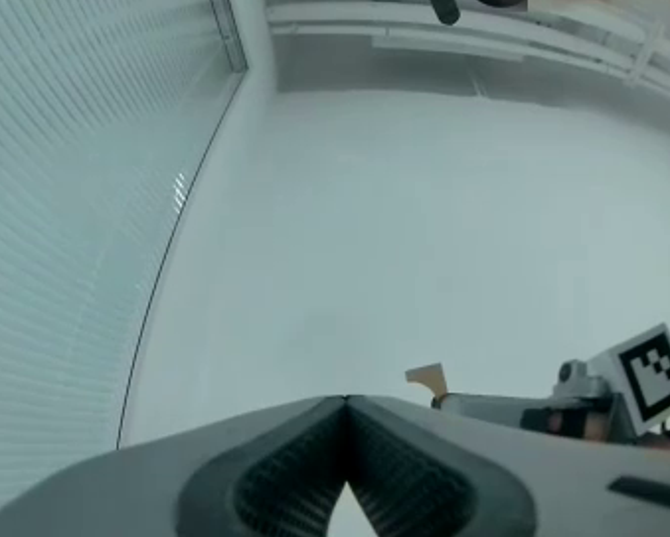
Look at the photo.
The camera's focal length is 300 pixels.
Prompt: Range to point (502, 99)?
Response: 1227 mm

Prompt: Pick the nearer of point (170, 415) and point (514, 180).
Response: point (170, 415)

Prompt: Going by depth from the camera, is point (329, 305) the nearer one relative to point (299, 208)? Write 1 for yes and 0 for no.
Response: 1

